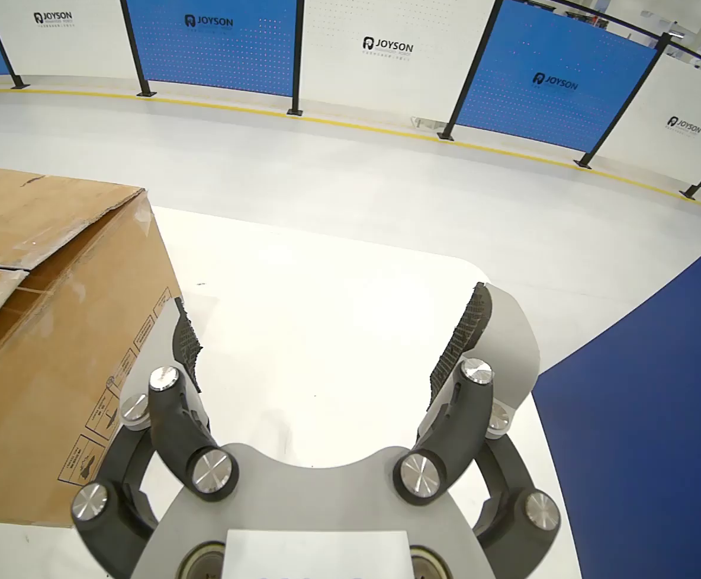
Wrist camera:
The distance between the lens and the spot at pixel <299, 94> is 2.4 m.
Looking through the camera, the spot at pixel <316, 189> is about 1.7 m away.
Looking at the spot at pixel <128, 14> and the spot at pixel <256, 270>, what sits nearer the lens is the spot at pixel <256, 270>.
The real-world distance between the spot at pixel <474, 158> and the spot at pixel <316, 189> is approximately 1.6 m.
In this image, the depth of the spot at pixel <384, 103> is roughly 2.5 m.
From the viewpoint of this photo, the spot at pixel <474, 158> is 2.5 m away.
